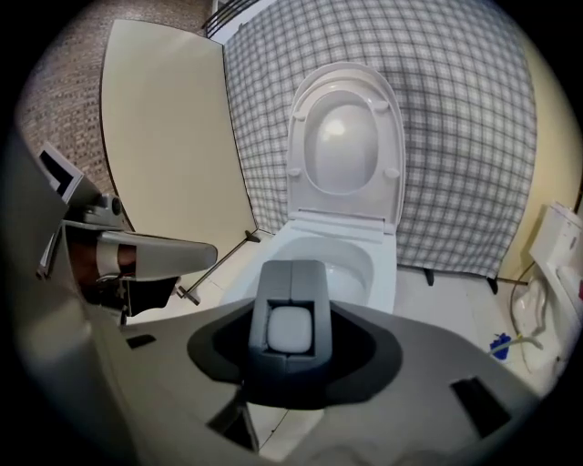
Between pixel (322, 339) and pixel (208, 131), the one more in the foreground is pixel (322, 339).
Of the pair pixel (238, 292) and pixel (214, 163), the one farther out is pixel (214, 163).
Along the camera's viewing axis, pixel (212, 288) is 801 millimeters out.
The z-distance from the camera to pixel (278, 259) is 396 millimeters.
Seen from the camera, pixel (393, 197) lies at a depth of 335 millimeters.
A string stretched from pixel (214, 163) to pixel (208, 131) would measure 233 millimeters.
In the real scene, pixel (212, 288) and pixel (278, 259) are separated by 695 millimeters, point to point.
